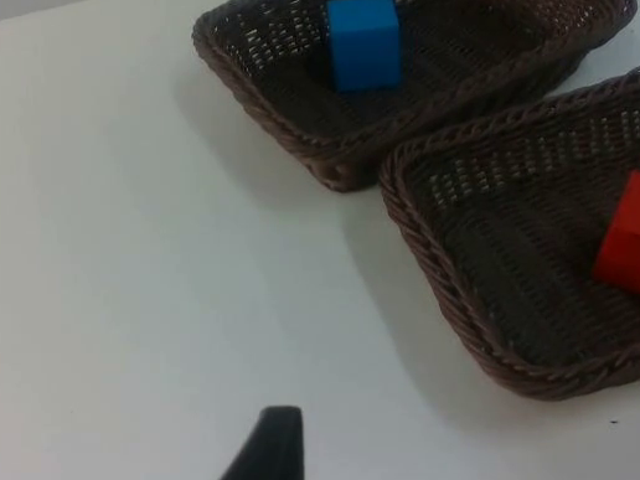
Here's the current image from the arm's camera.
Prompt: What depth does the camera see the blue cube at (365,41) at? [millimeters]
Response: 550 mm.

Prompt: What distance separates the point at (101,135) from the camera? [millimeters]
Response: 596 mm.

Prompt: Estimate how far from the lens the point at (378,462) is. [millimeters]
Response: 410 mm.

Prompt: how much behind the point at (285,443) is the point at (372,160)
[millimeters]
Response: 376 mm.

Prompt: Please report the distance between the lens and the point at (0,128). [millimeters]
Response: 609 mm.

